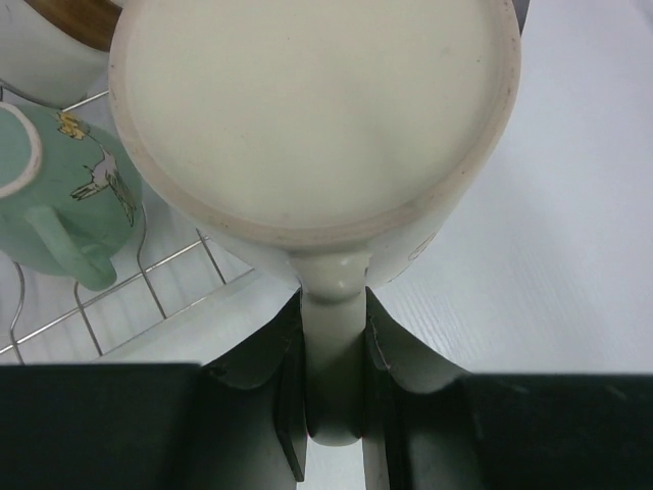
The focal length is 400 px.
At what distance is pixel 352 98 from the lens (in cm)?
9.2

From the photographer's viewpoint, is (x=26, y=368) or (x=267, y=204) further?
(x=267, y=204)

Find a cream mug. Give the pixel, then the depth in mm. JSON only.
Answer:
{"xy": [306, 112], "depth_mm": 92}

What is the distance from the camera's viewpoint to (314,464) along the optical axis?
25.6cm

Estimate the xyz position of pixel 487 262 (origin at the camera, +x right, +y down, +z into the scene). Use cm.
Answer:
(11.8, 1.3, 30.1)

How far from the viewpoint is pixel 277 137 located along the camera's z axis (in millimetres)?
91

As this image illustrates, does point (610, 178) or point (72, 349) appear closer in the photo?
point (72, 349)

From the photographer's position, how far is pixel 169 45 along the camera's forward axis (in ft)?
0.324

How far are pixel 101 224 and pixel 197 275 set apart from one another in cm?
8.2

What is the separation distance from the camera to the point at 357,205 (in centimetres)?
8.8

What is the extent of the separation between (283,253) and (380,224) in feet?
0.074

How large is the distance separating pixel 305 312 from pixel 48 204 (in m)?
0.159

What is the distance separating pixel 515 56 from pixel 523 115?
28.0 centimetres

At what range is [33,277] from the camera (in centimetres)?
27.1

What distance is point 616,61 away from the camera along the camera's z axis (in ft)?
1.179

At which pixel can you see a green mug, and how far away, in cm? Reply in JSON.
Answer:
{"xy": [71, 194], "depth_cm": 19.3}

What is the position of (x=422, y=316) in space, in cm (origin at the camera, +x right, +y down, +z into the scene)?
(6.6, 5.1, 28.7)

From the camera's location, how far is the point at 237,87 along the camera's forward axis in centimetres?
9.5
